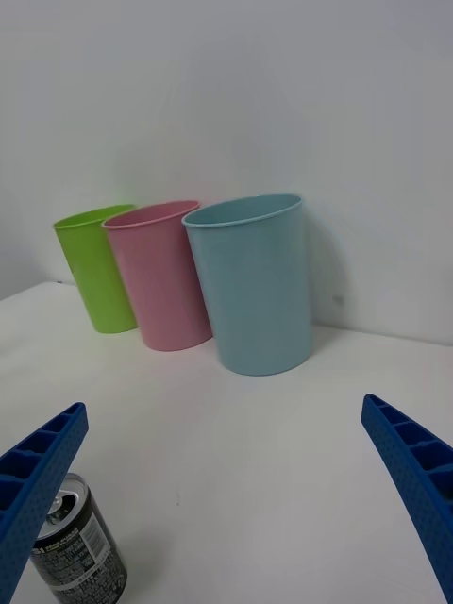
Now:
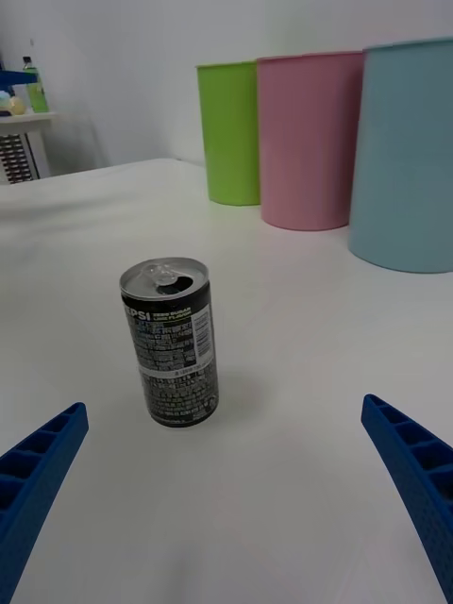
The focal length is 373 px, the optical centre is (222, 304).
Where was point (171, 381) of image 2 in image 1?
[77, 588]
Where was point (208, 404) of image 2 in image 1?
[116, 586]
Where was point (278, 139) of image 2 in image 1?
[137, 283]
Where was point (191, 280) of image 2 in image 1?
[74, 498]
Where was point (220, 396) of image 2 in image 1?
[128, 568]
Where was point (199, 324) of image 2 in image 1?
[89, 533]
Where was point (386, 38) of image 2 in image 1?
[202, 189]
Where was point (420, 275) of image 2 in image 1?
[275, 376]
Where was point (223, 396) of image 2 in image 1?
[130, 567]
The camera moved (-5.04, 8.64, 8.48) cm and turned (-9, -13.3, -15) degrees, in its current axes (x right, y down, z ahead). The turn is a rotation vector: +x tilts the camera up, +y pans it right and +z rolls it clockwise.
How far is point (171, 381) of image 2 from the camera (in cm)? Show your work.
Same point in image 1: (77, 588)
Lens distortion: too large to triangulate
Depth by eye ≈ 22.7 cm
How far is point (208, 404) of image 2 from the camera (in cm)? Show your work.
Same point in image 1: (116, 586)
Lens distortion: too large to triangulate
Depth by eye ≈ 25.0 cm
